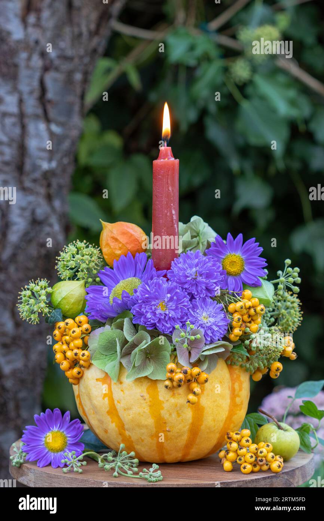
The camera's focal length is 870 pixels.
Q: Please work out how wide the red candle is. Use cm.
A: I'd put it at 2.0 centimeters.
Q: I'd like the real length of the round wooden board, please. Use cm.
A: My estimate is 24.5 centimeters.
Q: How long do you think the yellow striped pumpkin is? Use cm.
A: It's about 13.7 centimeters long.
Q: How long do you think the green apple is? Use cm.
A: It's about 3.7 centimeters long.
Q: Tell me the distance between the camera and the green apple. Use cm.
A: Around 73.4 centimeters.
